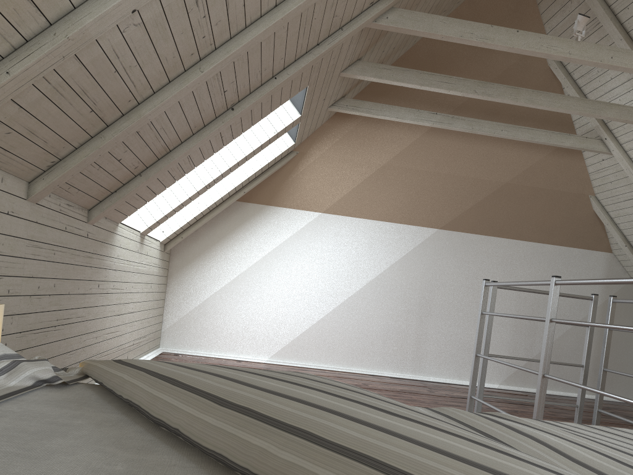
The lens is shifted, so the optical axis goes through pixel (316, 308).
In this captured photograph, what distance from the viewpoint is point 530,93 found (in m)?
3.19

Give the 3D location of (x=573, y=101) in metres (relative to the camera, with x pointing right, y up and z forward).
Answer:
(1.52, 1.22, 3.22)

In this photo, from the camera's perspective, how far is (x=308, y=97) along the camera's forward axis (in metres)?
3.09

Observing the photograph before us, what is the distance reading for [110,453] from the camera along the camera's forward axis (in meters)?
0.48

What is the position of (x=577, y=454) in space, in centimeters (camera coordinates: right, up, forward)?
(28, -16, 58)

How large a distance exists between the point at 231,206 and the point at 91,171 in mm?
2492

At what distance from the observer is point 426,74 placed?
3127mm

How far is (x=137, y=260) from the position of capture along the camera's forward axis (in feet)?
10.9

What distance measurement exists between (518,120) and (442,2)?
122 cm

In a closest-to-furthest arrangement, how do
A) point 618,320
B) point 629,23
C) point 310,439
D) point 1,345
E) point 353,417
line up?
point 310,439, point 353,417, point 1,345, point 629,23, point 618,320

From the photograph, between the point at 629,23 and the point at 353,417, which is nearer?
the point at 353,417

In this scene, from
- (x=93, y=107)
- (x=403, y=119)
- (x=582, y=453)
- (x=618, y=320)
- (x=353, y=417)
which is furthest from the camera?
(x=618, y=320)

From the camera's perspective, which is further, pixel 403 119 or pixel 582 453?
pixel 403 119

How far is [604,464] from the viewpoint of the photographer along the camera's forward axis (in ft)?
1.81

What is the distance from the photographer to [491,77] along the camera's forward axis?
3.86 metres

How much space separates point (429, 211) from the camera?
4.52 m

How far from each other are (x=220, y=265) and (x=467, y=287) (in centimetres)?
210

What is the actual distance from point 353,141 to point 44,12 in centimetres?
323

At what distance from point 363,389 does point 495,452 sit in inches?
9.8

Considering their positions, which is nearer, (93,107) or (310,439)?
(310,439)

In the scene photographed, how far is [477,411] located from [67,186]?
253 cm

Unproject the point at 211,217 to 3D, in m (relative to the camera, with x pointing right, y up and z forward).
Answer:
(-0.80, 0.70, 4.16)

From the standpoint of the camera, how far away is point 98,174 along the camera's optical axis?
2.05 meters
